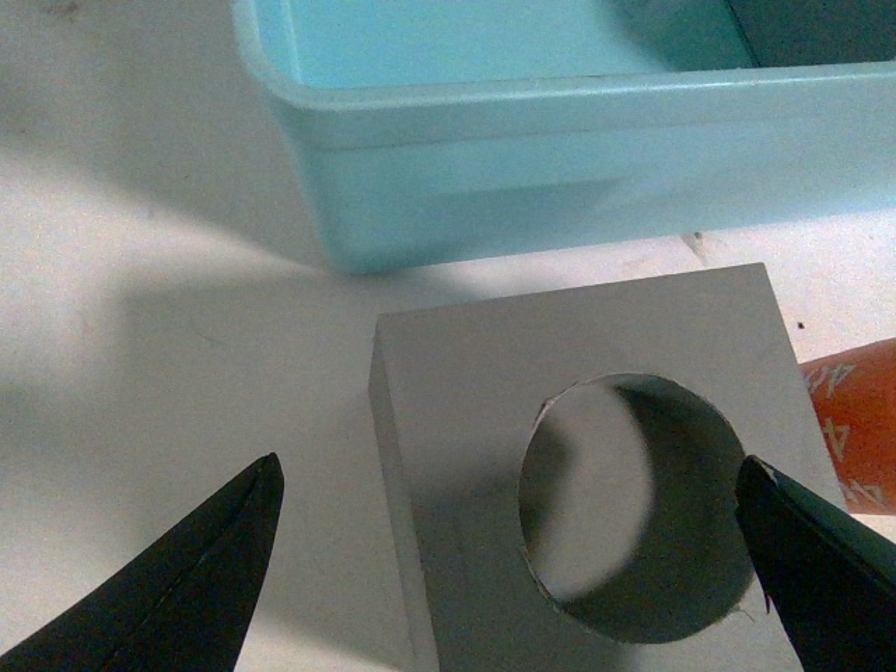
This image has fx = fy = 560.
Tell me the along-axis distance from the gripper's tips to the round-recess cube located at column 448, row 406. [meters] 0.007 m
